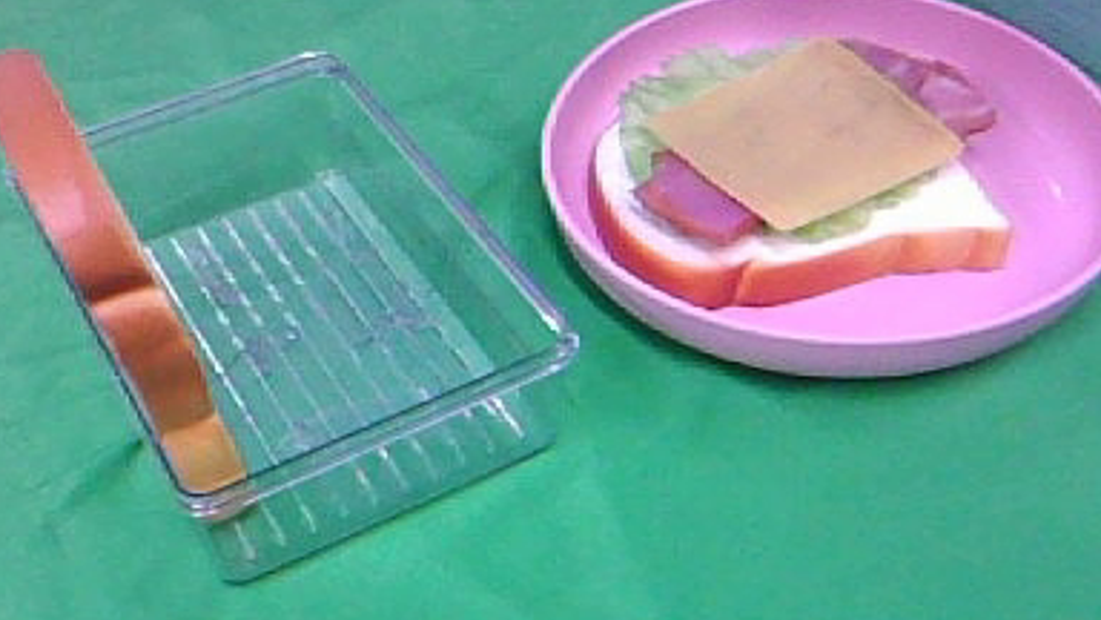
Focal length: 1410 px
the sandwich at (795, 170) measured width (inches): 5.3
